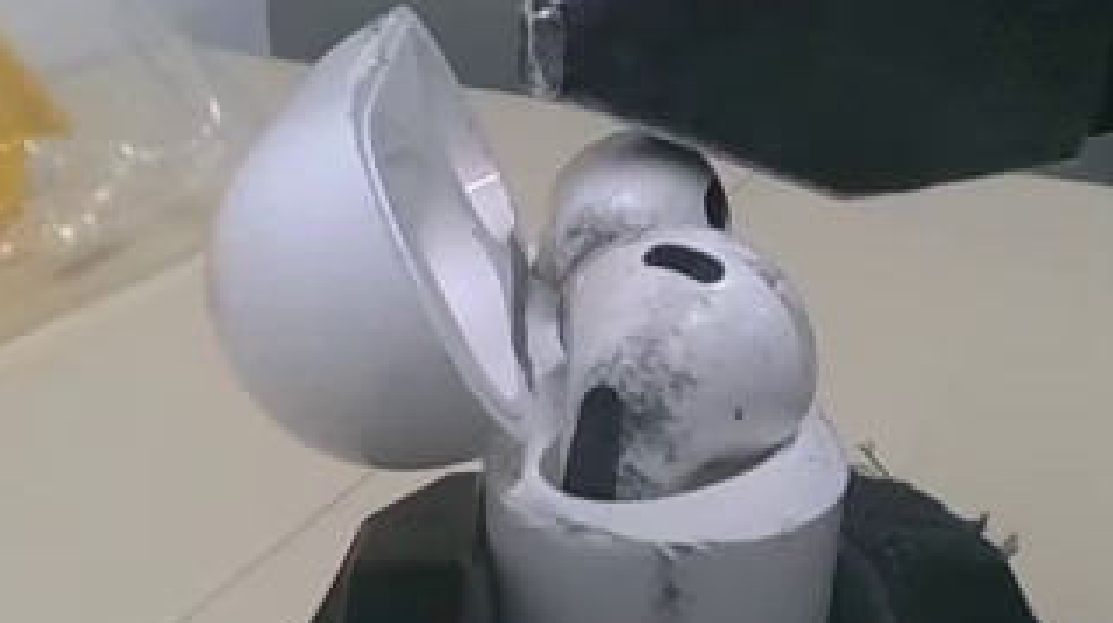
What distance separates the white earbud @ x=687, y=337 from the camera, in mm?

~72 millimeters

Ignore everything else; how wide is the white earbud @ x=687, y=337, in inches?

~0.5 inches

